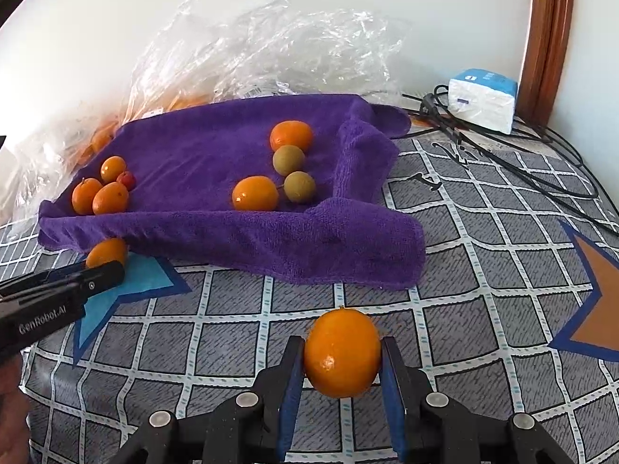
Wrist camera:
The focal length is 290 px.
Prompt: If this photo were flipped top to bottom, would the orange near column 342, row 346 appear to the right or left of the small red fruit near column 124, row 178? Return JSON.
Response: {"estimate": "right"}

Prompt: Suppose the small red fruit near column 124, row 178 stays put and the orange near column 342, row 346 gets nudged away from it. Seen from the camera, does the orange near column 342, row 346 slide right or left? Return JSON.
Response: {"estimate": "right"}

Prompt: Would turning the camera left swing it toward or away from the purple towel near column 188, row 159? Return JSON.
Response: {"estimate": "toward"}

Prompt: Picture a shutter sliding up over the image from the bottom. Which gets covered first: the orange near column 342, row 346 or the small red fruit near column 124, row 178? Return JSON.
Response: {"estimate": "the orange"}

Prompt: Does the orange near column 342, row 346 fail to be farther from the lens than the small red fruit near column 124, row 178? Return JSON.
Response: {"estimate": "yes"}

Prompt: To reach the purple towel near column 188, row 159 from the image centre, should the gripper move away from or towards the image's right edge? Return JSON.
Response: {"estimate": "away from"}

